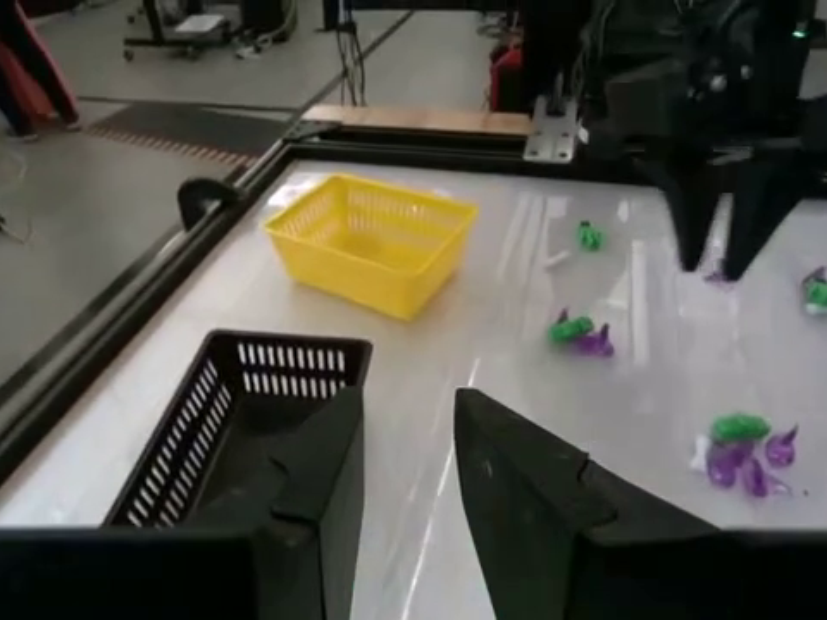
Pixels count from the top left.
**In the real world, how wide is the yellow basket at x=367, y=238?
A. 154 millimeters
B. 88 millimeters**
A

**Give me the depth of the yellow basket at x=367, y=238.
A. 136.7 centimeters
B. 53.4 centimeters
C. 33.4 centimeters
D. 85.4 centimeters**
B

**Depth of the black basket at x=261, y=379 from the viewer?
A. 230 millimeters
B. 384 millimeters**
B

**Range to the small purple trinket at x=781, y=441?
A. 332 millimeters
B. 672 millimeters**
A

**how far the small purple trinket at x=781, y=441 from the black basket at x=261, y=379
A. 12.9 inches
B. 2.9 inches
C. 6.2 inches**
A

